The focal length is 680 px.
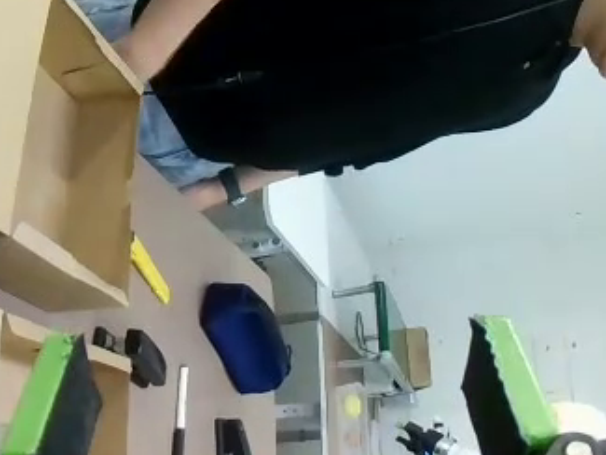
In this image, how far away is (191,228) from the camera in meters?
0.981

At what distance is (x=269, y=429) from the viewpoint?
1.203 meters

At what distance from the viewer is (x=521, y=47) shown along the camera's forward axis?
774 mm

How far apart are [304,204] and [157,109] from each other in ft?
2.990

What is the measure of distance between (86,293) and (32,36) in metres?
0.222

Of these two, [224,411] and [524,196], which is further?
[524,196]

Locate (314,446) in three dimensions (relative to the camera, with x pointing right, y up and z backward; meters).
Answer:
(0.041, -0.715, -2.130)

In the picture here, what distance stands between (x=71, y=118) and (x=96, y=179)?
0.266ft

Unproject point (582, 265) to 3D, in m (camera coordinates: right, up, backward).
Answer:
(1.670, -0.252, -3.812)

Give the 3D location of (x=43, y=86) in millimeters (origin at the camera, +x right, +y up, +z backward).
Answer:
(-260, 138, -632)

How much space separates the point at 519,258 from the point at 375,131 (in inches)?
131.28

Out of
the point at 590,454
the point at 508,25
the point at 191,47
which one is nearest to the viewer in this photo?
the point at 590,454

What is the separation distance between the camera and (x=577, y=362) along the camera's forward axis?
350.3 centimetres

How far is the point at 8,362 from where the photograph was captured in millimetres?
538

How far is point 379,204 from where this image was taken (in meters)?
4.042

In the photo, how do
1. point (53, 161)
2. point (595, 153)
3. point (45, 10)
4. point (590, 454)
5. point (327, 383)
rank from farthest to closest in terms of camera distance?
1. point (595, 153)
2. point (327, 383)
3. point (53, 161)
4. point (45, 10)
5. point (590, 454)

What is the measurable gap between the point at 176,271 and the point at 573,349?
10.473ft

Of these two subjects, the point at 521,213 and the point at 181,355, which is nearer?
the point at 181,355

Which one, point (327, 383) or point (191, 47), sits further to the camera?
point (327, 383)

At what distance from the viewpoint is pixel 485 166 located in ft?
12.250

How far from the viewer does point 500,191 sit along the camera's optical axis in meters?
3.872

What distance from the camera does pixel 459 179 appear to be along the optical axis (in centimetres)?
382.2

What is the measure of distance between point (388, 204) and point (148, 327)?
331.2 centimetres
